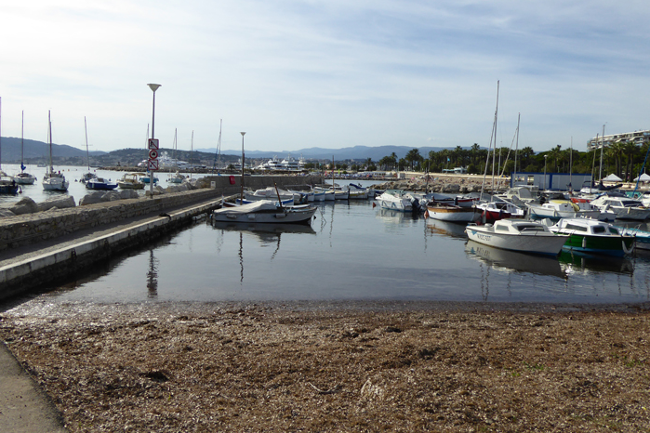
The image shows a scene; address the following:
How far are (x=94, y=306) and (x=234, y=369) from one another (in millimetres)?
6696

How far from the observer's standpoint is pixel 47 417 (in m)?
4.61

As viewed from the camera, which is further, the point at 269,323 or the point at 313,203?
the point at 313,203

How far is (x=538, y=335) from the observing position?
30.8 feet

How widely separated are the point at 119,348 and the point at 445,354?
556 centimetres

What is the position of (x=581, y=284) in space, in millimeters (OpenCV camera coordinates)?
(9692, 2581, 17505)

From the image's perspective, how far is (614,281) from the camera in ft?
60.1

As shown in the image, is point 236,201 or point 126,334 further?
point 236,201

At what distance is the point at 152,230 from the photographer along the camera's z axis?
23902 millimetres

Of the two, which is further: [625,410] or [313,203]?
[313,203]

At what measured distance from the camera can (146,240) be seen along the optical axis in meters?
22.9

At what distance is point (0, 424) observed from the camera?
173 inches

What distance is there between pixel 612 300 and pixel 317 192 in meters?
45.4

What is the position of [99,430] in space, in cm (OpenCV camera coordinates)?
(-229, 218, 470)

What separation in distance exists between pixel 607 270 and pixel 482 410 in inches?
721

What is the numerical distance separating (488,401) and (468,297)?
951cm

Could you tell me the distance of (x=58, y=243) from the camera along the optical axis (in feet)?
51.8

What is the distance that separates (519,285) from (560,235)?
6885mm

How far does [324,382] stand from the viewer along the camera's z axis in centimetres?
642

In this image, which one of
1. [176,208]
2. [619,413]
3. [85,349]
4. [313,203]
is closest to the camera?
[619,413]

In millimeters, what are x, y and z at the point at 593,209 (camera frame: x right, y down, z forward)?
(22246, -580, 38300)

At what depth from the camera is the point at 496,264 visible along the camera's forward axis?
831 inches

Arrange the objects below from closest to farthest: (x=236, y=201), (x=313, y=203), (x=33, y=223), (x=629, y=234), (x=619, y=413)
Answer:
(x=619, y=413) < (x=33, y=223) < (x=629, y=234) < (x=236, y=201) < (x=313, y=203)
